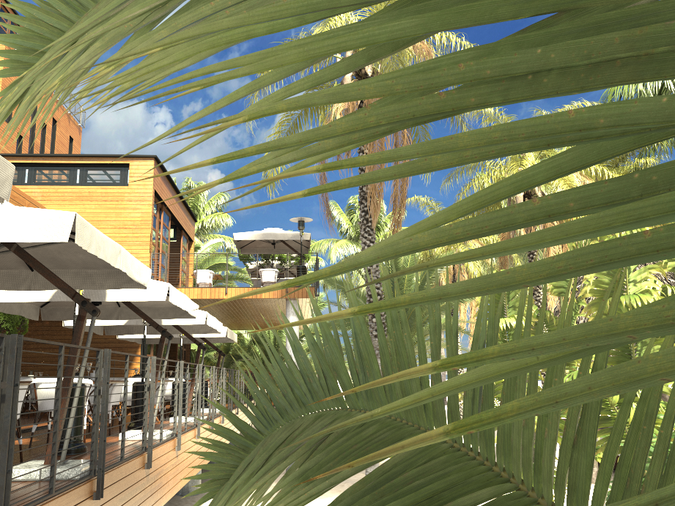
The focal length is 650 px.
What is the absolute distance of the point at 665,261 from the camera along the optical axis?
7885 mm

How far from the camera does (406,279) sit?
17.4 m

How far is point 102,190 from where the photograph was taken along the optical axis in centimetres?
1849

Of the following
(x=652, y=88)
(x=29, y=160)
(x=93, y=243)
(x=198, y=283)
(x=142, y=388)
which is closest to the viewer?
(x=93, y=243)

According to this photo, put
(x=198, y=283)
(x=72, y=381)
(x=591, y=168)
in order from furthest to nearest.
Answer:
1. (x=198, y=283)
2. (x=591, y=168)
3. (x=72, y=381)

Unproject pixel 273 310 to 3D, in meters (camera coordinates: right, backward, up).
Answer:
(-2.14, -21.62, -1.90)

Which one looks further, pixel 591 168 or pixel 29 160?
pixel 29 160

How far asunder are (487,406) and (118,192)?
61.8 ft

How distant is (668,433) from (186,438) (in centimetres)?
931

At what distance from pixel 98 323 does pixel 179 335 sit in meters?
2.91

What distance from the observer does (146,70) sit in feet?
1.37

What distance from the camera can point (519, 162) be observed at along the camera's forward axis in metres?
16.8

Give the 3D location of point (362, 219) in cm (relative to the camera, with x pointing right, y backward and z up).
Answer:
(60, -1566, 81)

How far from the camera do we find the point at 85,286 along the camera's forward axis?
6.74 metres

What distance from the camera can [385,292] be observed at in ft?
3.93

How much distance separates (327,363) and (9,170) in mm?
2809

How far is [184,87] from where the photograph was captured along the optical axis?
0.33 m

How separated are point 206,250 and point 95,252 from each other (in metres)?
31.1

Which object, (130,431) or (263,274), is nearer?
(130,431)

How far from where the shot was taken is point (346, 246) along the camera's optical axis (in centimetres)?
4549

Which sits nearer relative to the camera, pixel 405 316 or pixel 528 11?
pixel 528 11

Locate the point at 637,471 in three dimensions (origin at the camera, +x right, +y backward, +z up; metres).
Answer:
(0.33, -0.72, -0.24)

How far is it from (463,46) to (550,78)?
15.9 m
